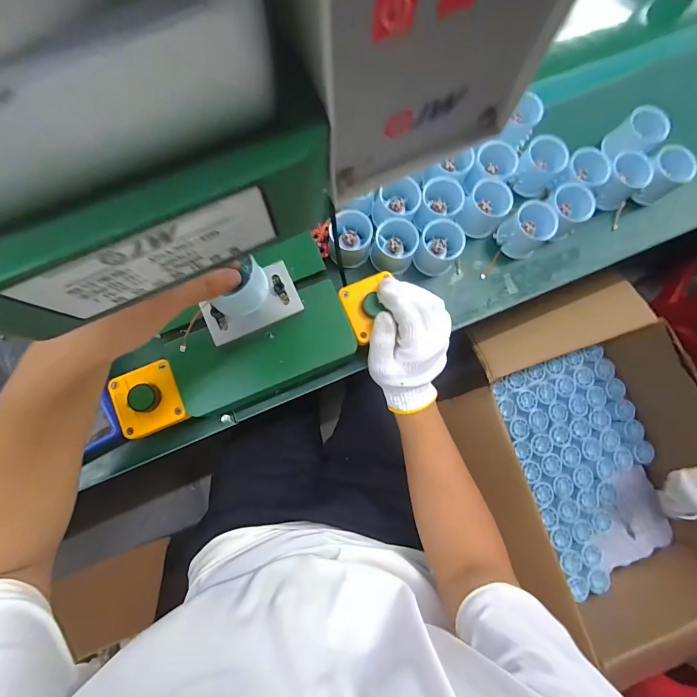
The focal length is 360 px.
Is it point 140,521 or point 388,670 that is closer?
point 388,670

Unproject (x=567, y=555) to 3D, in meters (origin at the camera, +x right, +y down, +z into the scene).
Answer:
(0.539, 0.509, 0.873)

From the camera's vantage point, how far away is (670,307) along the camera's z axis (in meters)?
1.19

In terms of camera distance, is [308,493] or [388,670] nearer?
[388,670]

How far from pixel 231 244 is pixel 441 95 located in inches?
3.60

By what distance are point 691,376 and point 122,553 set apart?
57.47 inches

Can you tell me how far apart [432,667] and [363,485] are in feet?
0.87

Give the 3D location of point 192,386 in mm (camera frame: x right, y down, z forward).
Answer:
(-166, 41, 377)

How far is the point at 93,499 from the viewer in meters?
1.11

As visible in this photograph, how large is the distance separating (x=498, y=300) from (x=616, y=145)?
29.5 centimetres

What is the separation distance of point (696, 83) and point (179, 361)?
0.88m

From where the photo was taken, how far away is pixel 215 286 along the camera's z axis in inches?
10.45

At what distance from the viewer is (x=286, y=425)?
64.1 cm

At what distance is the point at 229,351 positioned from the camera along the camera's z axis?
384 millimetres

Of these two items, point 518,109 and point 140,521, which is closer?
point 518,109

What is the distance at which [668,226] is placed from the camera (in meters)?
0.50

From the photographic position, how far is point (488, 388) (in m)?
0.74

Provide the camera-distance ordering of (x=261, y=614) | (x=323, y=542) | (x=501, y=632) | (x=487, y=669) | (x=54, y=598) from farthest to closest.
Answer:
(x=54, y=598) > (x=323, y=542) > (x=261, y=614) > (x=501, y=632) > (x=487, y=669)

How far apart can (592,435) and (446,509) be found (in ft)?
2.36

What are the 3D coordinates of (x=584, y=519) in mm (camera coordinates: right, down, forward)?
(590, 429, 890)

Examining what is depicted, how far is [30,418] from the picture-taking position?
0.807 feet

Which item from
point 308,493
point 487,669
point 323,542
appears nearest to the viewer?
point 487,669

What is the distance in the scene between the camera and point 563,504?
2.932 feet
